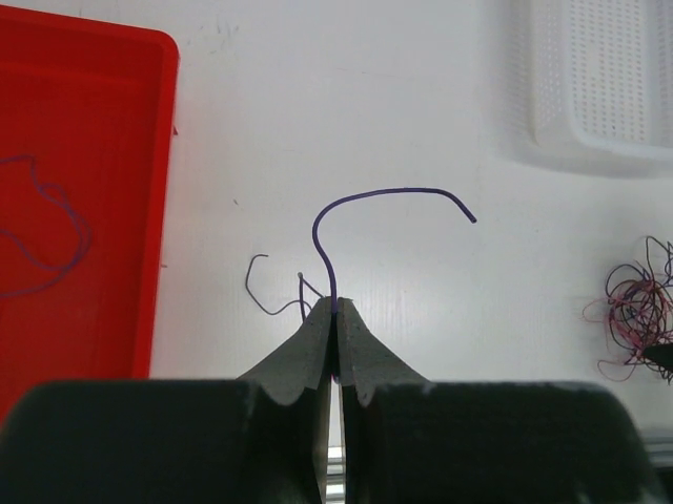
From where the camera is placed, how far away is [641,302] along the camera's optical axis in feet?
1.734

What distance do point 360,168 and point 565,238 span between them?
0.292m

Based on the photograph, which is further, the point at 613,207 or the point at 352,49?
the point at 613,207

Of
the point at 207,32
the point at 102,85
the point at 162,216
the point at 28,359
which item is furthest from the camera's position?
the point at 207,32

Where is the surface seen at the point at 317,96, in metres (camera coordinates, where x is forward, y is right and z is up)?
(0.493, -0.011, 0.207)

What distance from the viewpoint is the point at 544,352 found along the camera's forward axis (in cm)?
50.7

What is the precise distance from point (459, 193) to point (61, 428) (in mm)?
528

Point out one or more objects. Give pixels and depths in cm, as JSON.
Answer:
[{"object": "red tray", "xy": [105, 126], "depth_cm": 44.5}]

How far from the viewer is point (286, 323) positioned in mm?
463

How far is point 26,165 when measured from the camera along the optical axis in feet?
1.414

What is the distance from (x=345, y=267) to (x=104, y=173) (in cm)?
28.6

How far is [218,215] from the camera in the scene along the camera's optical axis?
0.461 m

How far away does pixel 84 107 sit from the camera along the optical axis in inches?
17.47

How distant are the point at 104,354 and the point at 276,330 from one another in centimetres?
17.9

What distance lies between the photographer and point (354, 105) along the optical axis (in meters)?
0.500

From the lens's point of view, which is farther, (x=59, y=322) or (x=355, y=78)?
(x=355, y=78)

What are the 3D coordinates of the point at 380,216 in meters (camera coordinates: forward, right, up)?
(0.491, 0.066, 0.057)

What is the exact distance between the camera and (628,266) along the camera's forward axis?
53.5 cm
